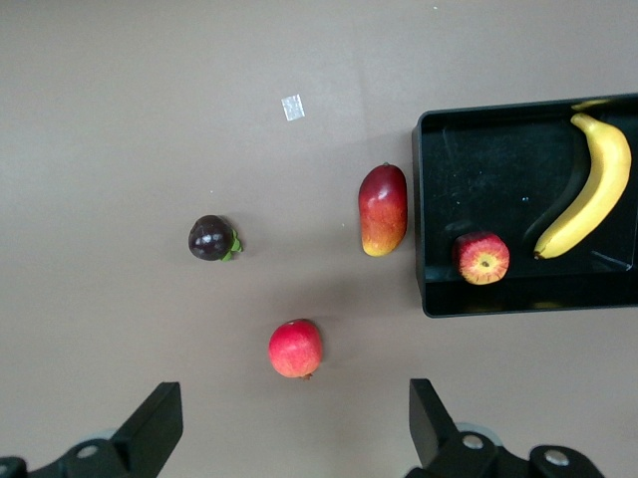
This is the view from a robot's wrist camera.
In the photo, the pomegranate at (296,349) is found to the left of the gripper.
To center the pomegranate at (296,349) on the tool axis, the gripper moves 2.5 cm to the left and 11.4 cm down.
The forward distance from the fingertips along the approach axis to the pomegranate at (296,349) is 35.6 cm.
